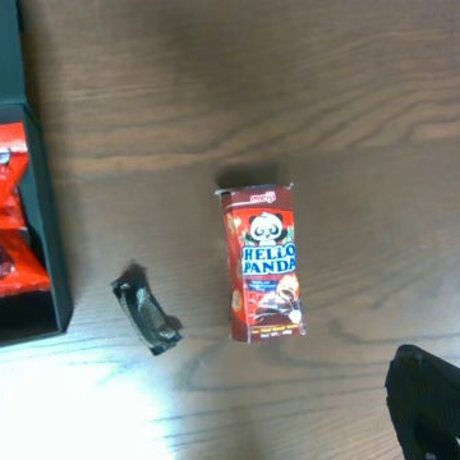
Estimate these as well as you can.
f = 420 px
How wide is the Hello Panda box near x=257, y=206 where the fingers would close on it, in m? 0.063 meters
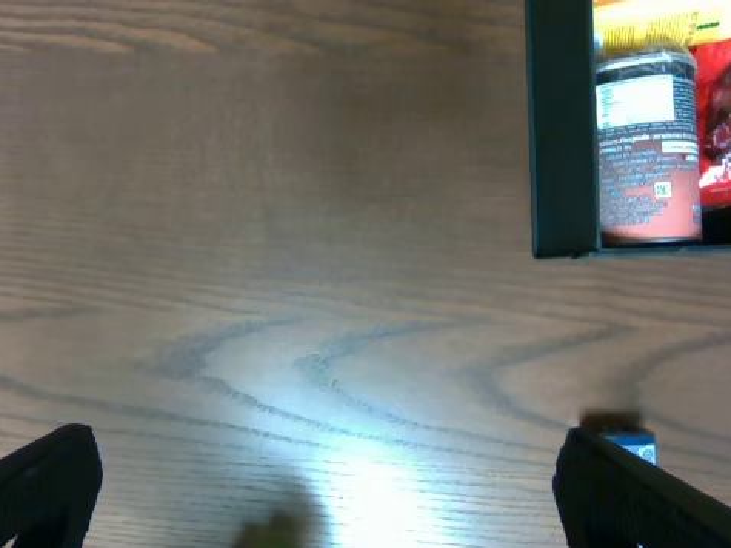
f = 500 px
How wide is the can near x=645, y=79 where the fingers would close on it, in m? 0.051 meters
